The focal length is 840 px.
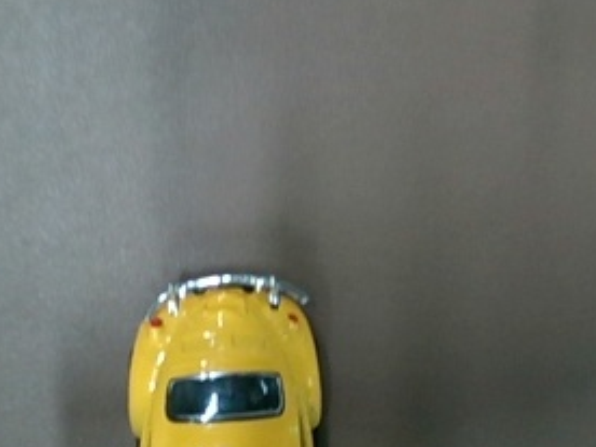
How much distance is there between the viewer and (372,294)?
219 millimetres

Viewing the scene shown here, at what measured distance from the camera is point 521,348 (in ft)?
0.734

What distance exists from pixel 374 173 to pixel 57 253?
0.270 feet

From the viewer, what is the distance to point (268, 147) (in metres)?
0.214

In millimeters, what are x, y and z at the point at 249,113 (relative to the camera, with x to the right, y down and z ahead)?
(-12, -28, 213)

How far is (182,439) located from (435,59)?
0.113m

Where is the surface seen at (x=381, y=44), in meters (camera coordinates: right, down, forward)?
(0.021, -0.046, 0.215)

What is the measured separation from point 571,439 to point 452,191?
0.078m

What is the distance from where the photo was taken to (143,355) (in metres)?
0.193

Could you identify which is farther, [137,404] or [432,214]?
[432,214]

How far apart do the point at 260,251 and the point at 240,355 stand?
0.120 feet

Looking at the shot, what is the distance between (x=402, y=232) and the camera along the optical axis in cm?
21.9

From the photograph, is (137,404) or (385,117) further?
(385,117)

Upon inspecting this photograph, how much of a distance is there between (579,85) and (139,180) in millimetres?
118

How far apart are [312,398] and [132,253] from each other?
2.30 inches

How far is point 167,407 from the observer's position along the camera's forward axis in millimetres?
183

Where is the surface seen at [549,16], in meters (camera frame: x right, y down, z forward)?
(0.066, -0.055, 0.217)

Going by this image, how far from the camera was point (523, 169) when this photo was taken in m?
0.220

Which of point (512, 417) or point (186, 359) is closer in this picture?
point (186, 359)

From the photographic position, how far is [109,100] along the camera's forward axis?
211 mm

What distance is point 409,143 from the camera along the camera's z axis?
217 mm
